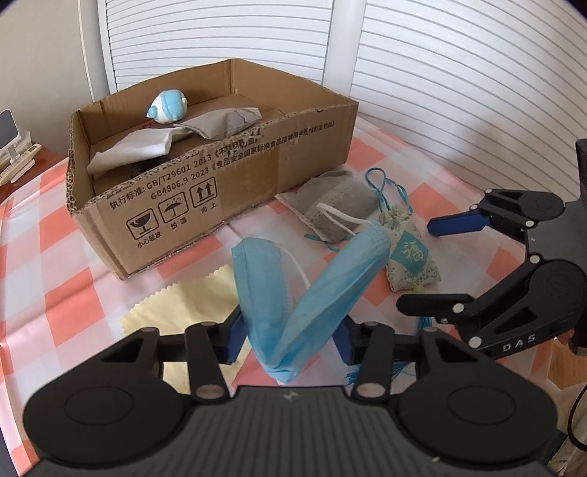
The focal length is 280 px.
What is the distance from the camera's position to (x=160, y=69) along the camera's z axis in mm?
543

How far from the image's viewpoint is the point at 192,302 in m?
0.155

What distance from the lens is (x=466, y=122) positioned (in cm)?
33.8

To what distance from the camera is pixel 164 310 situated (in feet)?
0.480

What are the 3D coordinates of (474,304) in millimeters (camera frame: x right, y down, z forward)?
(103, 33, 125)

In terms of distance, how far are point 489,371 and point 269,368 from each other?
85mm

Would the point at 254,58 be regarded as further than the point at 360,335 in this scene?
Yes

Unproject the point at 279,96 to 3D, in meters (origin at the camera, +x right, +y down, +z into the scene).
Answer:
(-0.014, -0.186, 0.307)

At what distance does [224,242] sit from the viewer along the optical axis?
0.684ft

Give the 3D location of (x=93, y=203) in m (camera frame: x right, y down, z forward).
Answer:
(-0.110, -0.023, 0.122)

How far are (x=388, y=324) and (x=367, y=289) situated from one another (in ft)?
0.100

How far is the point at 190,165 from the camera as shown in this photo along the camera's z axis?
0.510 ft

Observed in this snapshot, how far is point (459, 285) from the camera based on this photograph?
0.197 meters

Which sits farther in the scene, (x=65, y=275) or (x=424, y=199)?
(x=424, y=199)

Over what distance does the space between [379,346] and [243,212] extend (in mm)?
174

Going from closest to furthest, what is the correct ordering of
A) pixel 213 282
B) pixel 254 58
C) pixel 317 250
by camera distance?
pixel 213 282 < pixel 317 250 < pixel 254 58

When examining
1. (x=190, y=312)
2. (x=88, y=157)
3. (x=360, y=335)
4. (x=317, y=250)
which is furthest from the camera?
(x=88, y=157)

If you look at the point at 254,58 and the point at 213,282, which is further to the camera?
the point at 254,58

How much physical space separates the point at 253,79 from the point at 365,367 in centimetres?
37.8

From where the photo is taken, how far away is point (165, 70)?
54.4 cm

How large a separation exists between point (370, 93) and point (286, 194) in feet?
0.954

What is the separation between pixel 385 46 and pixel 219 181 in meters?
0.349

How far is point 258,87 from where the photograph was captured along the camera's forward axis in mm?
327
